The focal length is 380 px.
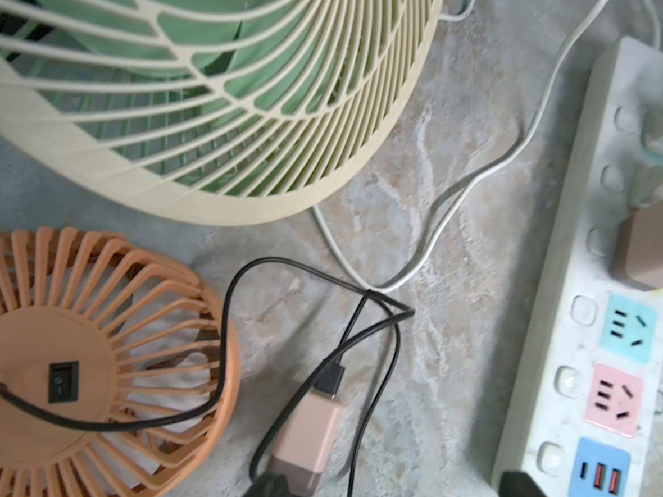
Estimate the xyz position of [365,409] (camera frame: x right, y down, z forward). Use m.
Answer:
(0.021, 0.091, 0.220)

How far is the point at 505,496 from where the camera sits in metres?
0.080

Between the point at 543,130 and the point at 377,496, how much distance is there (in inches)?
9.92

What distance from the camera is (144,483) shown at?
16.1 centimetres

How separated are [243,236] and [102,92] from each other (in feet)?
0.397

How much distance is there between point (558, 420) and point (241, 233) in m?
0.211

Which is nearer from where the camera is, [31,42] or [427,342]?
[31,42]

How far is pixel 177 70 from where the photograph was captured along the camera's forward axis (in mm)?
135

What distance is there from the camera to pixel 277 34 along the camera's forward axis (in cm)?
15.2

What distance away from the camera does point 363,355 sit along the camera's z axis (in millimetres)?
226

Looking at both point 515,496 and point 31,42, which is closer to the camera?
point 515,496

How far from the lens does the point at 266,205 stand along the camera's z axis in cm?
18.5

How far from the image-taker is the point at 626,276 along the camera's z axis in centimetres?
19.4

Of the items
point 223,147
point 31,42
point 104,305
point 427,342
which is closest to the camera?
point 31,42

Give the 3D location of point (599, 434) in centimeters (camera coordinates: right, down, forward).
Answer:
(15.2, 9.9, 18.6)

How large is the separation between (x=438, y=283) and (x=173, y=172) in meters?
0.157

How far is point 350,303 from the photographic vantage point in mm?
233

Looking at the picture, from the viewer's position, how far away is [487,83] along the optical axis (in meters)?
0.260

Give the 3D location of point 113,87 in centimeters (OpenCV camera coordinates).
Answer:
(-6.2, -4.4, 12.7)

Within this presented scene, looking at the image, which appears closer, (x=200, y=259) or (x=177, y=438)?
(x=177, y=438)

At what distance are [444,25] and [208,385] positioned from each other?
0.862ft

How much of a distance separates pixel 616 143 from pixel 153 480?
303mm

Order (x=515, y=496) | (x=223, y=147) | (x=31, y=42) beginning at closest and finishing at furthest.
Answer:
(x=515, y=496) < (x=31, y=42) < (x=223, y=147)
